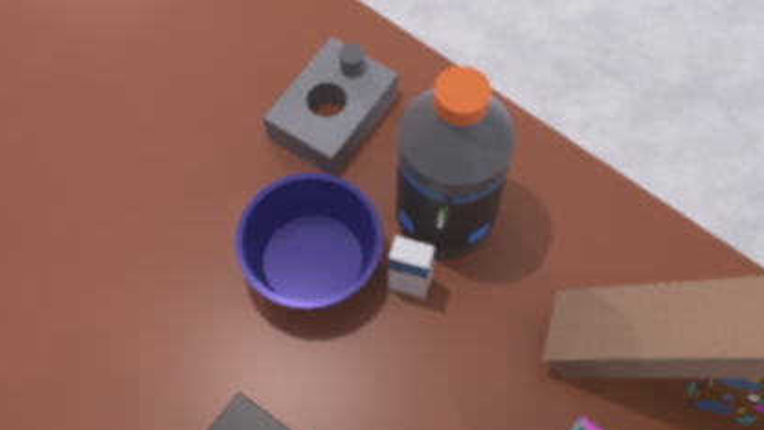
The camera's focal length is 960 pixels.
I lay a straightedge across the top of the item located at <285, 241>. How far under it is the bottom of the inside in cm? 3.5
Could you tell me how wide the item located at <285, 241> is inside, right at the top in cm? 8.3
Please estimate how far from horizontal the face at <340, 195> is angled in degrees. 75
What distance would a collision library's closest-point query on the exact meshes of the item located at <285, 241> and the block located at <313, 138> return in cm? 1.8
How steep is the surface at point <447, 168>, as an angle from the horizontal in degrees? 56
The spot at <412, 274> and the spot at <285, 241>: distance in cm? 9.5
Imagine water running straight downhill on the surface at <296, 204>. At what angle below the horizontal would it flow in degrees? 72
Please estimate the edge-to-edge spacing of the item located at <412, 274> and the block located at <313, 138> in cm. 7.8
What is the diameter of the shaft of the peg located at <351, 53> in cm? 1.7
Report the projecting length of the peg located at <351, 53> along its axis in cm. 1.7
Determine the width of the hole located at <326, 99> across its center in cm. 2.8
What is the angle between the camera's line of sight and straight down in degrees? 26
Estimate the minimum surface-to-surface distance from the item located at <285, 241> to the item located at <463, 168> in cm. 1.5
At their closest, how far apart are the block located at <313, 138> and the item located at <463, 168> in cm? 4.4
